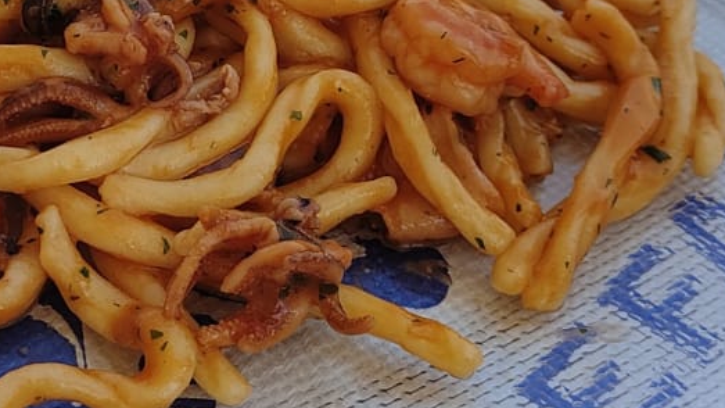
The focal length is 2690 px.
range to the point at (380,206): 0.546 m.
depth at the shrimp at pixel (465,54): 0.550 m.
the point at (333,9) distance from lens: 0.564 m.
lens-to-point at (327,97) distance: 0.555 m.
